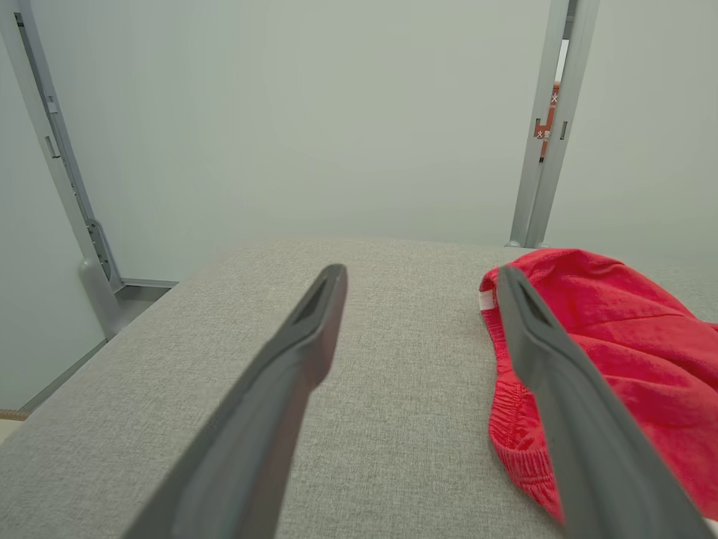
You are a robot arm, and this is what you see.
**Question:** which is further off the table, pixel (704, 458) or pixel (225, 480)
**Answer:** Pixel (225, 480).

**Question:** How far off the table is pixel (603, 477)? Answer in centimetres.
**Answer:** 15.5 centimeters.

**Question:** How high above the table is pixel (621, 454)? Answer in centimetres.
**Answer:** 15.7 centimeters.

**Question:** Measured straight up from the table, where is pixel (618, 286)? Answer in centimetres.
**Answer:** 5.4 centimeters.

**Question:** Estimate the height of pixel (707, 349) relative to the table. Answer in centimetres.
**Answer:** 4.4 centimeters.

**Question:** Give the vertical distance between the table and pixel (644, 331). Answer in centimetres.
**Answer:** 4.2 centimeters.

